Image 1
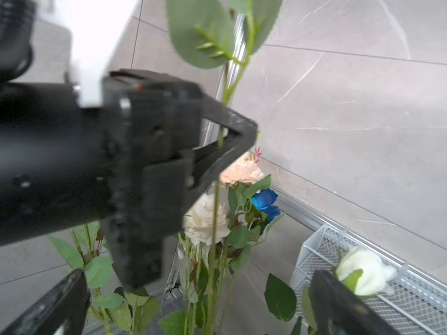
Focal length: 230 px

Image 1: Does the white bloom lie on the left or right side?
right
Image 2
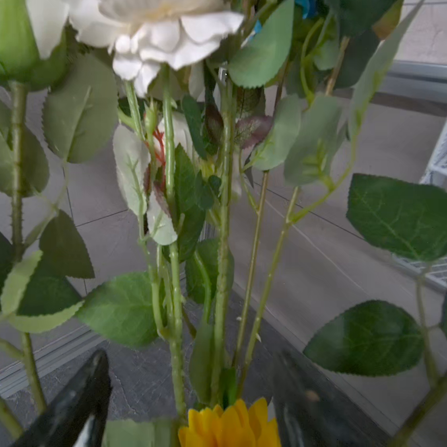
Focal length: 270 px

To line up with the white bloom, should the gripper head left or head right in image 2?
left
